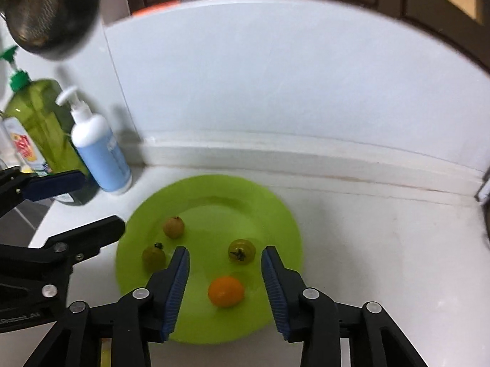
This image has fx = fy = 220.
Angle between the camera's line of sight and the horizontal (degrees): 47
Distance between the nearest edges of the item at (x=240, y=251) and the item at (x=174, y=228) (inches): 2.5
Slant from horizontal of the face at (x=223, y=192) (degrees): 20
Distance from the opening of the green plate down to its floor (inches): 0.6
